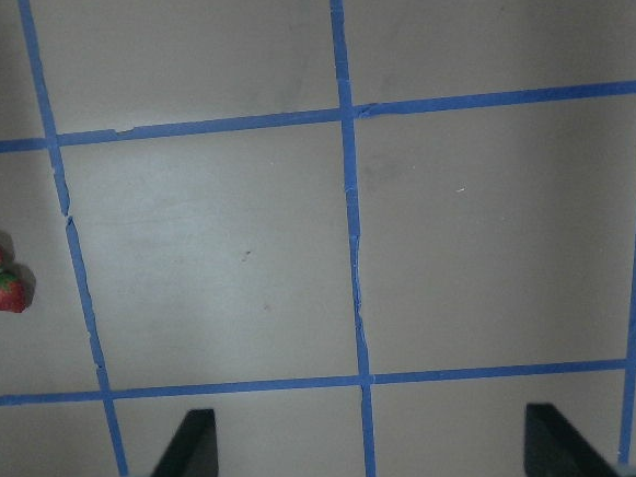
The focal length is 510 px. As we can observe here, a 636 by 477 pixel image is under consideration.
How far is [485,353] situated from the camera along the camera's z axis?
455 mm

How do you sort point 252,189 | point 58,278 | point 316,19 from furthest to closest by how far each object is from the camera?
1. point 58,278
2. point 252,189
3. point 316,19

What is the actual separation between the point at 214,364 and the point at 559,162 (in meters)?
0.35

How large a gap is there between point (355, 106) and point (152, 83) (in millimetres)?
163

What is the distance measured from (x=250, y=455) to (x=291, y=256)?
0.21 metres

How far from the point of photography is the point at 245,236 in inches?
17.25

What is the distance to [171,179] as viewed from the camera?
42.9 centimetres

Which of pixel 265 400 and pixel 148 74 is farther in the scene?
pixel 265 400

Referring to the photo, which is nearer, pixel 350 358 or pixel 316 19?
pixel 316 19

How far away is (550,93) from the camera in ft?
1.29

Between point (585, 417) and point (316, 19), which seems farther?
point (585, 417)

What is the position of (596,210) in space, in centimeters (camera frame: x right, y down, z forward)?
(23.0, -2.3, 41.6)

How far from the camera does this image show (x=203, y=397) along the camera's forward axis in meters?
0.48

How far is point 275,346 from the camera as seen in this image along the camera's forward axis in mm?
464

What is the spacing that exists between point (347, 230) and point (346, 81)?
4.77 inches

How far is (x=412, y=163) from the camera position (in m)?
0.41

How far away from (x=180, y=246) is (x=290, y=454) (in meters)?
0.23

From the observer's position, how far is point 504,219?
1.384 feet

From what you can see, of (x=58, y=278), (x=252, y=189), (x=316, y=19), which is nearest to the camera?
(x=316, y=19)

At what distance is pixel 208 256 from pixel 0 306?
0.600ft

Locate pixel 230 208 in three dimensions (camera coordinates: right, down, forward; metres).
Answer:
(-0.074, -0.026, 0.433)

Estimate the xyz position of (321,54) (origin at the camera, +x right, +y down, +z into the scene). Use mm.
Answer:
(3, -144, 396)

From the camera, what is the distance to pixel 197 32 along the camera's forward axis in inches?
15.62
